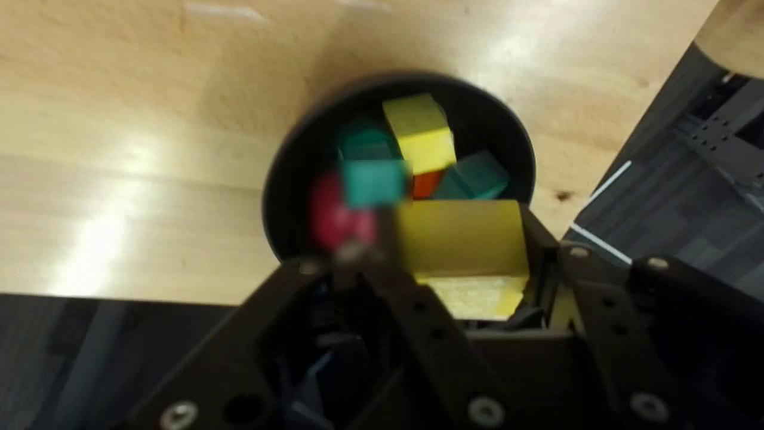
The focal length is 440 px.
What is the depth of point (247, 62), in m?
0.26
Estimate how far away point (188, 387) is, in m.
0.08
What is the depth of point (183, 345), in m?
1.23
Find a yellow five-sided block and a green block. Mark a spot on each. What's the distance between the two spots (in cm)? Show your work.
Yellow five-sided block: at (415, 115), depth ~ 27.2 cm
Green block: at (476, 180), depth ~ 28.8 cm
Gap across the image ~ 5.6 cm
Depth gap = 28.8 - 27.2 = 1.6 cm
Distance = sqrt(gap across the image**2 + depth gap**2) = sqrt(5.6**2 + 1.6**2) = 5.8 cm
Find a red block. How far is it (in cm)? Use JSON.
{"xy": [428, 180], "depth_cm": 30.3}
